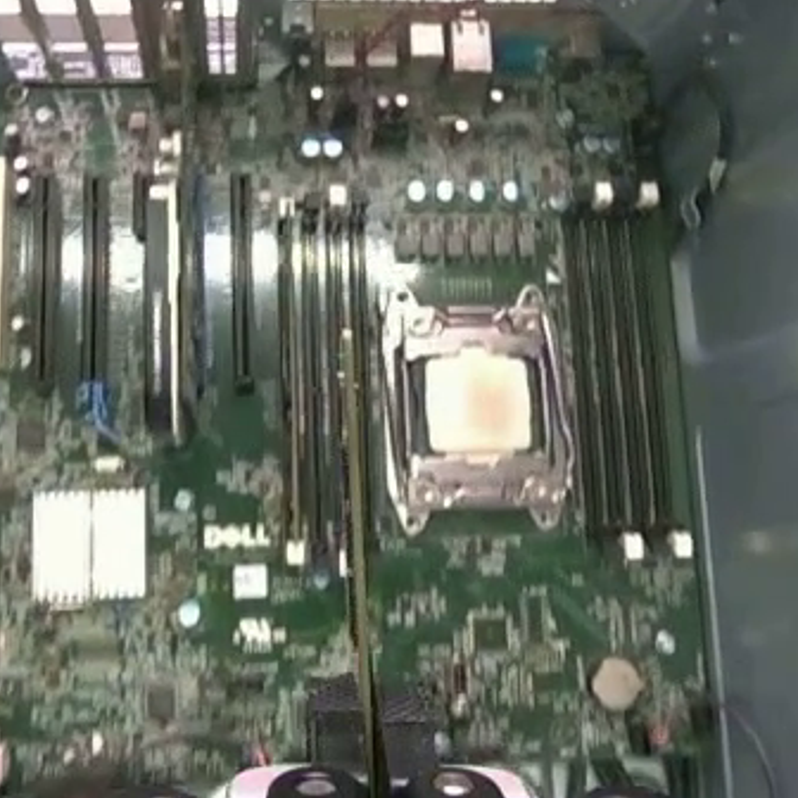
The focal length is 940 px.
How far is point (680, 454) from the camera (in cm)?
39.8
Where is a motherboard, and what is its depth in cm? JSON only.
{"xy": [298, 359], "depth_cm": 39.3}
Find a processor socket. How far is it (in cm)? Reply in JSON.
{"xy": [478, 426], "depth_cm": 38.8}
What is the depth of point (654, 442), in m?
0.395
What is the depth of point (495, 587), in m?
0.384
